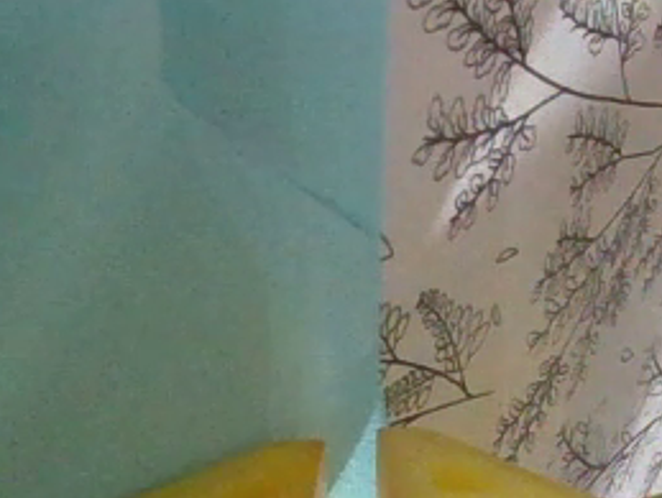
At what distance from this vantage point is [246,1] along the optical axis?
0.07m

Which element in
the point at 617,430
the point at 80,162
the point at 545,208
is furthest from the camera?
the point at 617,430

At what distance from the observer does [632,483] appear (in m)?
0.20

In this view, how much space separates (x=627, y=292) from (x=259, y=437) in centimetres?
8.9

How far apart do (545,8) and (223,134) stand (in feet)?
0.17

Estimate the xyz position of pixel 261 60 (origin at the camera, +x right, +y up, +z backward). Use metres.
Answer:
(-0.005, 0.014, -0.073)

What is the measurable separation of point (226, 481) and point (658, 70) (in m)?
0.09

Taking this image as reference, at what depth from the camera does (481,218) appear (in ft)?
0.38

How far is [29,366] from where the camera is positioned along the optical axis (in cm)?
6.7

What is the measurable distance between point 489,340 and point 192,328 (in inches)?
2.27

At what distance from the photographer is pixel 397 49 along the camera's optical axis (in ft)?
0.30

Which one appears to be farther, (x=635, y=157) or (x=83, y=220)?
(x=635, y=157)

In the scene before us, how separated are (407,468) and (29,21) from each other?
4.8 cm

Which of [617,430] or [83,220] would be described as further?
[617,430]

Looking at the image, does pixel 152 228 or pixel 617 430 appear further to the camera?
pixel 617 430

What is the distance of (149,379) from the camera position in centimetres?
7.7

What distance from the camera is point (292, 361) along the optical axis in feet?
0.29

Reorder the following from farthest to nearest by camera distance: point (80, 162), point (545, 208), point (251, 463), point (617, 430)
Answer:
point (617, 430)
point (545, 208)
point (251, 463)
point (80, 162)

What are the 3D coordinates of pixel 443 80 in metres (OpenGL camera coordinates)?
(0.011, 0.017, -0.098)

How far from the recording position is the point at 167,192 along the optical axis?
71mm

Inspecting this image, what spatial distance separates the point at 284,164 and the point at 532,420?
0.08 m

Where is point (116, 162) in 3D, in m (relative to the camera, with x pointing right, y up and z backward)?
(-0.014, 0.006, -0.066)

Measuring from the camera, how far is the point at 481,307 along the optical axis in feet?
0.40
